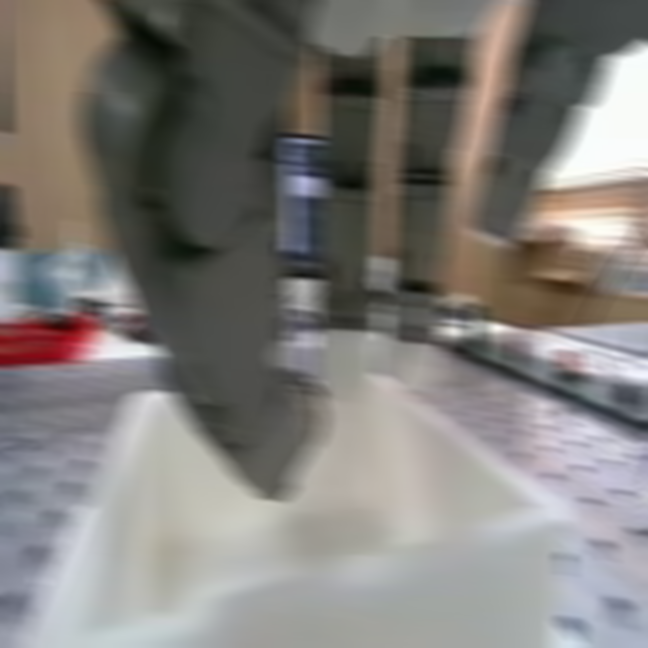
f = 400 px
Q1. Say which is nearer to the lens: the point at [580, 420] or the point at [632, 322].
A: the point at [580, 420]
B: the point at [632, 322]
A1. A

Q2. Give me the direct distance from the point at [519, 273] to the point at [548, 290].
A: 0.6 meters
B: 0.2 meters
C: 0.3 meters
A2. C

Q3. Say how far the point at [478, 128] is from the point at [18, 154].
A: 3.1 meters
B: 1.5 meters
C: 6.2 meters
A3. A

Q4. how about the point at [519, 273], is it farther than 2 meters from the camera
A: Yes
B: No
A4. A

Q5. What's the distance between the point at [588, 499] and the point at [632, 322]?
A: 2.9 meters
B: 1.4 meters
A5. A

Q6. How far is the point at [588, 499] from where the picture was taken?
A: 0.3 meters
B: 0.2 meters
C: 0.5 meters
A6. B

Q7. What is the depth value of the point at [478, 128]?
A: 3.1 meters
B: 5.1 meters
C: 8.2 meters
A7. A

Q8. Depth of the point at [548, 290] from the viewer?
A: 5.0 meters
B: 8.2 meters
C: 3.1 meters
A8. C

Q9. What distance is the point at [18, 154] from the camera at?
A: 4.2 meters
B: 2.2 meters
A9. B

